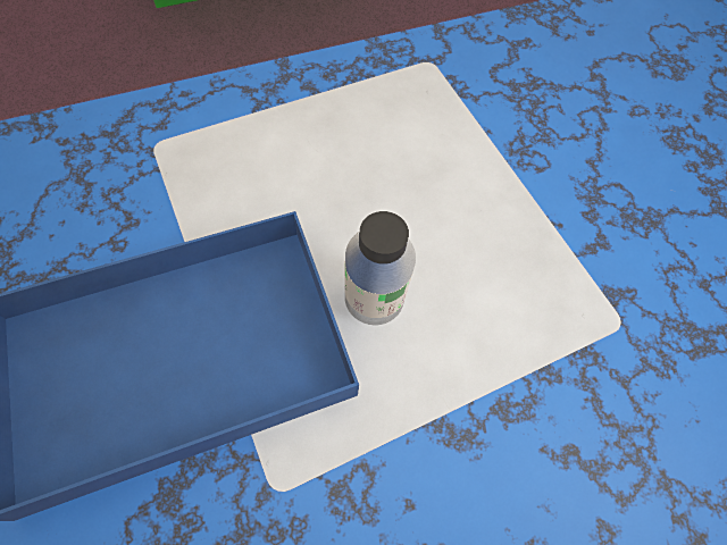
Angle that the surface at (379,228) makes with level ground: 0 deg
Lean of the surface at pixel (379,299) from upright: 0 deg
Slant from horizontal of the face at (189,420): 0 deg
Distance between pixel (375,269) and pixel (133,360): 19 centimetres
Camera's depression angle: 63 deg
